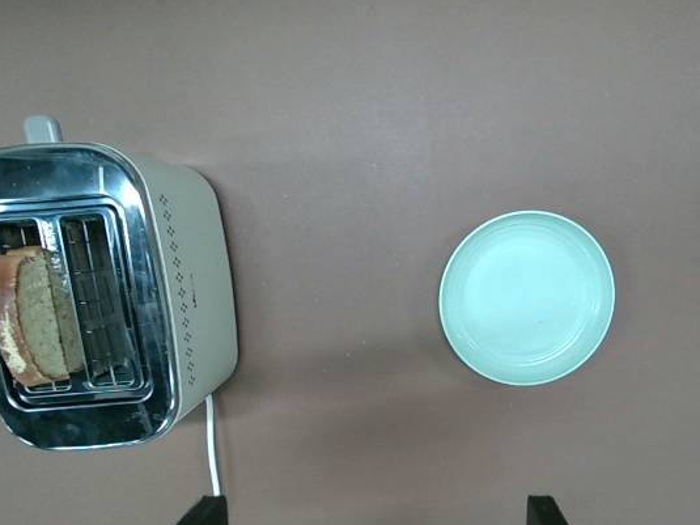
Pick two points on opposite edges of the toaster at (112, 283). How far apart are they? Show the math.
Actual size ≈ 24.3 cm
Opposite edges: (112, 148), (112, 445)
Apparent size = 445 - 148 = 297 px
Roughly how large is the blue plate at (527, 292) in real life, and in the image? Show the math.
Actual size ≈ 19.8 cm
Opposite edges: (440, 297), (614, 297)
Apparent size = 614 - 440 = 174 px
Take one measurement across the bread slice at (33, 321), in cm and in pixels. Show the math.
Actual size ≈ 10.2 cm
Opposite edges: (17, 248), (47, 383)
Apparent size = sqrt((47 - 17)^2 + (383 - 248)^2) = 138 px
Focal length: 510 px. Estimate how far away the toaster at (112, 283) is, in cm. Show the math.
Distance = focal length * actual size / apparent size = 510 * 24.3 / 297 = 41.7 cm
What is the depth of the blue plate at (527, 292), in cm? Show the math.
Distance = focal length * actual size / apparent size = 510 * 19.8 / 174 = 58.0 cm
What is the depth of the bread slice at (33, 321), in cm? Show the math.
Distance = focal length * actual size / apparent size = 510 * 10.2 / 138 = 37.7 cm
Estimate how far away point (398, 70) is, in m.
0.548
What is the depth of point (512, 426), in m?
0.620
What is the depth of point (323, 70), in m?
0.546
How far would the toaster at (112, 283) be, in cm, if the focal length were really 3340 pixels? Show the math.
Distance = focal length * actual size / apparent size = 3340 * 24.3 / 297 = 273.3 cm
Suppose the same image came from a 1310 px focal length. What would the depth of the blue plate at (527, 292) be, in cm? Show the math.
Distance = focal length * actual size / apparent size = 1310 * 19.8 / 174 = 149.1 cm
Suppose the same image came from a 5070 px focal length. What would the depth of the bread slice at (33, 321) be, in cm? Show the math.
Distance = focal length * actual size / apparent size = 5070 * 10.2 / 138 = 374.7 cm
